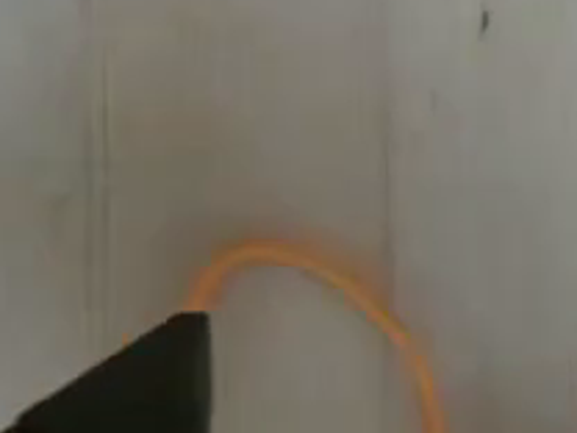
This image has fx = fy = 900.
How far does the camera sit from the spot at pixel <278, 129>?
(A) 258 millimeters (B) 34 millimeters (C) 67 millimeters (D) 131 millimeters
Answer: D
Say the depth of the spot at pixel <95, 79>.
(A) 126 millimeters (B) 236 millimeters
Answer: A
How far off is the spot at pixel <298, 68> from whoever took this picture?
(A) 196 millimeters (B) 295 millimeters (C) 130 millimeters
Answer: C
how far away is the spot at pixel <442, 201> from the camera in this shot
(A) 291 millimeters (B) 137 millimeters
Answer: B
